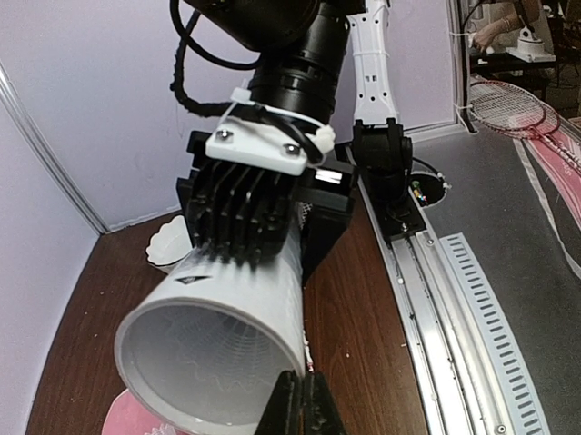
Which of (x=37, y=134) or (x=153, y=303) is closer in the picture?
(x=153, y=303)

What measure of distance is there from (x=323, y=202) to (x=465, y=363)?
0.272 metres

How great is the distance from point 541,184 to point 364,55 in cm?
37.8

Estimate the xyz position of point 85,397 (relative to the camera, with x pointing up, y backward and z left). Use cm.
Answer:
(-30.4, -38.1, 35.6)

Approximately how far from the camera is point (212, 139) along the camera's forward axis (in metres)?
0.109

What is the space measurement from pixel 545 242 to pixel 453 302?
0.594ft

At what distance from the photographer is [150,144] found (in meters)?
0.665

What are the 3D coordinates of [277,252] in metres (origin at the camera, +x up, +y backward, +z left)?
(-0.012, -0.103, 0.004)

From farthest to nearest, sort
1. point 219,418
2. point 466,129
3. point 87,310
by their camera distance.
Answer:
point 466,129 > point 87,310 > point 219,418

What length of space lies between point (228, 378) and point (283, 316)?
0.049 meters

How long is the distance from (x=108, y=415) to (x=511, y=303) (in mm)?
567

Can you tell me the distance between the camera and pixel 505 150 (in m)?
0.505

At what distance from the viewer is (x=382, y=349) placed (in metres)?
0.329

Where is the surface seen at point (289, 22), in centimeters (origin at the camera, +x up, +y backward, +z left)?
(10.0, -13.5, 0.1)

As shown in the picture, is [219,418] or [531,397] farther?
[531,397]

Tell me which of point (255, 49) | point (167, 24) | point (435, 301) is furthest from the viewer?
point (167, 24)

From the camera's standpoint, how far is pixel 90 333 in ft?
1.606

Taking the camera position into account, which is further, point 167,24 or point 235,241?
point 167,24

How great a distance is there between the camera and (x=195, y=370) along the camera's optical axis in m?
0.111

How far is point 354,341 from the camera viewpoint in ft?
1.146

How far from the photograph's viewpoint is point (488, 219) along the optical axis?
1.340ft

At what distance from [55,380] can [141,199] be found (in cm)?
50.7

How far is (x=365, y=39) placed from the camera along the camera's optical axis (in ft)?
1.213
